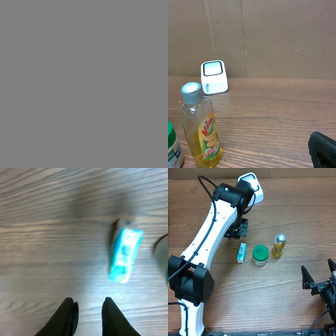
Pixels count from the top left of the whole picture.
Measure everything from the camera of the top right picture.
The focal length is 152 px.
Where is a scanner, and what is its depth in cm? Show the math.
Location: (213, 77)
Opposite edges: (201, 79), (226, 75)
Apparent size = √((226 − 201)² + (79 − 75)²) = 25 px
Physical size ≈ 9.0 cm
Depth = focal length × physical size ÷ apparent size = 152 × 9.0 ÷ 25 = 54.7 cm
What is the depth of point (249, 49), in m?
0.607
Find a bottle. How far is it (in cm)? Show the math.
Location: (200, 126)
Opposite edges: (183, 129), (215, 122)
Apparent size = √((215 − 183)² + (129 − 122)²) = 33 px
Physical size ≈ 5.2 cm
Depth = focal length × physical size ÷ apparent size = 152 × 5.2 ÷ 33 = 24.0 cm
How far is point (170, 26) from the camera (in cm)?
66.5
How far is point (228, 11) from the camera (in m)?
0.566
